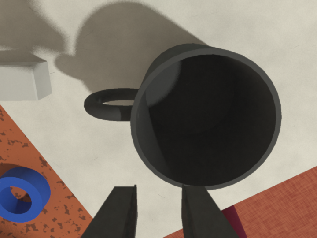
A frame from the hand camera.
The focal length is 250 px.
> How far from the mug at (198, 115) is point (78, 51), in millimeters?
120 millimeters
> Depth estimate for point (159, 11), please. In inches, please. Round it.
8 inches
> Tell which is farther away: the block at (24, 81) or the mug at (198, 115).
the mug
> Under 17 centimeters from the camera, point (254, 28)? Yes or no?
no
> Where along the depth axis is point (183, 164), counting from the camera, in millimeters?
178 millimeters
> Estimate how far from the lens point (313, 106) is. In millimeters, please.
228 millimeters
